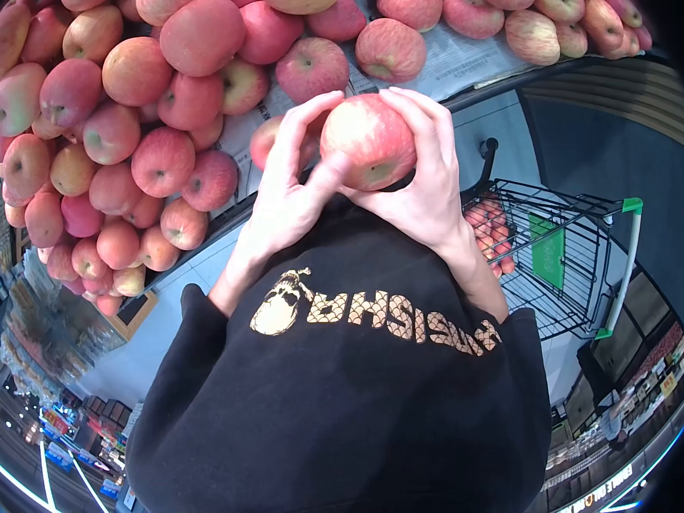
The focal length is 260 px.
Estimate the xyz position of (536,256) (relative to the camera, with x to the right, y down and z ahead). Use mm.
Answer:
(703, 0, 754)

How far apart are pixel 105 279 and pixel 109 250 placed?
0.461 feet

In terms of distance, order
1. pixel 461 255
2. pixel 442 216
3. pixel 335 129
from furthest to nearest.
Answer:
1. pixel 461 255
2. pixel 442 216
3. pixel 335 129

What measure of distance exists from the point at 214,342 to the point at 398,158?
0.228 m

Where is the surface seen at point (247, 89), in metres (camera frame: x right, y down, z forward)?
(-0.099, -0.183, 0.231)

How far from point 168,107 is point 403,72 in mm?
243

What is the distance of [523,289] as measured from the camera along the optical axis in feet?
2.866

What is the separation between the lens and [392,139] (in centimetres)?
16.4

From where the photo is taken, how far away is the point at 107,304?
42.4cm

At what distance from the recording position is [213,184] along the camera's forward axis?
0.942 feet

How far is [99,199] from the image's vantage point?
21.2 centimetres

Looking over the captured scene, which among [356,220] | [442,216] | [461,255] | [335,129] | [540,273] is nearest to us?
[335,129]

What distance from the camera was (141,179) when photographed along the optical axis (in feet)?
0.706

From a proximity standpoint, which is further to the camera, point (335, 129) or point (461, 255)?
point (461, 255)

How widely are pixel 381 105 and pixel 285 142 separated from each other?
75 millimetres

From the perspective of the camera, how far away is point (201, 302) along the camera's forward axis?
0.263 m

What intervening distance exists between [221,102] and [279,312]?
8.99 inches

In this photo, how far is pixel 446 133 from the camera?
0.172 m

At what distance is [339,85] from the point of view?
0.231 m

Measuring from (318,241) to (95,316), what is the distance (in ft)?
6.274

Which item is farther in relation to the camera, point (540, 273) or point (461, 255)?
point (540, 273)

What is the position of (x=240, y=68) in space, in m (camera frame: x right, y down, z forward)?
(-0.105, -0.207, 0.216)
